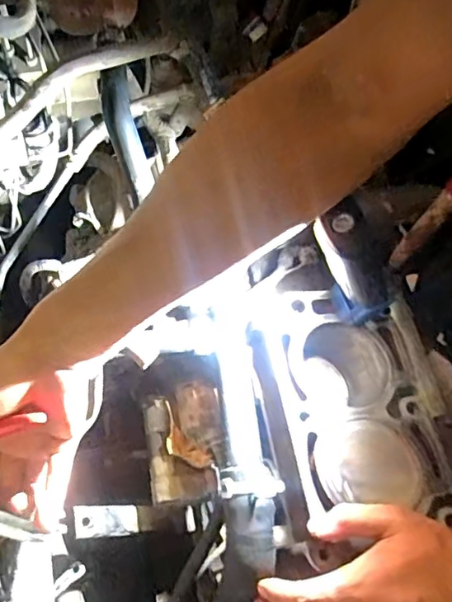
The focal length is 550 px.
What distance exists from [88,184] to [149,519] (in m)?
0.418

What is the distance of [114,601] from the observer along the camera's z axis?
75.6 centimetres

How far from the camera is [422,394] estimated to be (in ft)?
1.782

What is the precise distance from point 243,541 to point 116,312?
227 mm

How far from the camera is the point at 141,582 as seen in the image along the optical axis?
78.1 cm

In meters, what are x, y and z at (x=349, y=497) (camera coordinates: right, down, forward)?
(0.094, 0.160, 0.489)

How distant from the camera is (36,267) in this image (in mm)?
604

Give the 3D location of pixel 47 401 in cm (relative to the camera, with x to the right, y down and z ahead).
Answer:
(-13.3, 7.2, 38.4)

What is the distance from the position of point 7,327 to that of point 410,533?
1.781 ft

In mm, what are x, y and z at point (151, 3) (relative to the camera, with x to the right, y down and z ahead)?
(-75, -287, 507)

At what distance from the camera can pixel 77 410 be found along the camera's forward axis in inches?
15.65

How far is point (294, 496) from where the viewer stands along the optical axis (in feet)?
1.707

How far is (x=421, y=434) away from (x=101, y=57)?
0.426m

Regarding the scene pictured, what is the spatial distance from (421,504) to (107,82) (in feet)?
1.444

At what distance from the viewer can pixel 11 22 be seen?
1.284 ft

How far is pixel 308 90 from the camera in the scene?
330mm

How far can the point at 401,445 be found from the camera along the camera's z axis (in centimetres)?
51.9
